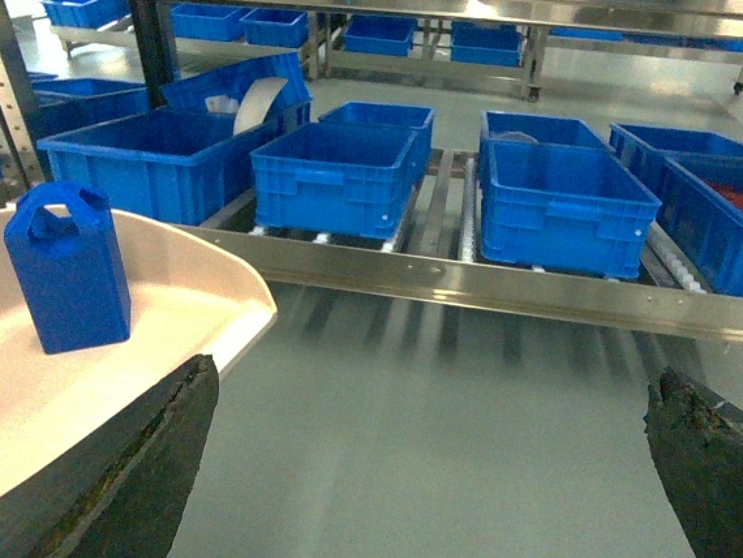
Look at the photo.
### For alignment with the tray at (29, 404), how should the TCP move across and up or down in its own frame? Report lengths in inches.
The gripper should go 8 inches to the left and 5 inches down.

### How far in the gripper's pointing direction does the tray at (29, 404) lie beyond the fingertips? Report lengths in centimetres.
The tray at (29, 404) is 11 centimetres ahead.

